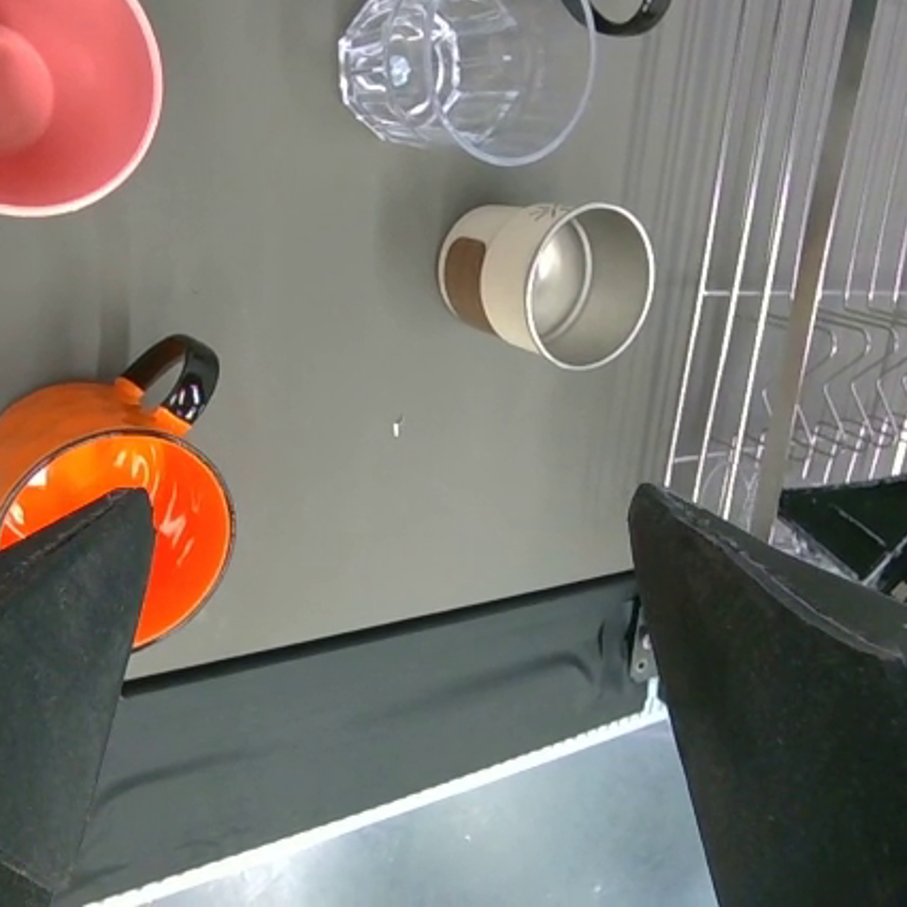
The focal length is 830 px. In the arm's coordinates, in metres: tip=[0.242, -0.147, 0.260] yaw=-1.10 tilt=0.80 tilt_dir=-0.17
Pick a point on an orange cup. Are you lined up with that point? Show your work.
Orange cup: at (77, 439)
Spot straight below the gripper: (94, 317)
Error right in the picture ≈ -0.025 m
Error up in the picture ≈ -0.029 m
Picture right, in the arm's axes = (cos(yaw), sin(yaw)) = (cos(-1.10), sin(-1.10)) = (0.454, -0.891)
Picture up, in the arm's axes = (-sin(yaw), cos(yaw)) = (0.891, 0.454)
Move = error right × picture right + error up × picture up = -0.025 × (0.454, -0.891) + (-0.029) × (0.891, 0.454) = (-0.037, 0.009) m
New position = tip + move = (0.242, -0.147) + (-0.037, 0.009) = (0.205, -0.138) m
Length of the move = √((-0.037)² + 0.009²) = 0.038 m
Lined up (within 0.02 m)? 0.038 ≥ 0.02, so no
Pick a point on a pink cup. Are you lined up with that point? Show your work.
Pink cup: at (5, 54)
Spot straight below the gripper: (94, 317)
Error right in the picture ≈ -0.024 m
Error up in the picture ≈ 0.104 m
Picture right, in the arm's axes = (cos(yaw), sin(yaw)) = (cos(-1.10), sin(-1.10)) = (0.454, -0.891)
Picture up, in the arm's axes = (-sin(yaw), cos(yaw)) = (0.891, 0.454)
Move = error right × picture right + error up × picture up = -0.024 × (0.454, -0.891) + 0.104 × (0.891, 0.454) = (0.082, 0.069) m
New position = tip + move = (0.242, -0.147) + (0.082, 0.069) = (0.324, -0.078) m
Length of the move = √(0.082² + 0.069²) = 0.107 m
Lined up (within 0.02 m)? 0.107 ≥ 0.02, so no
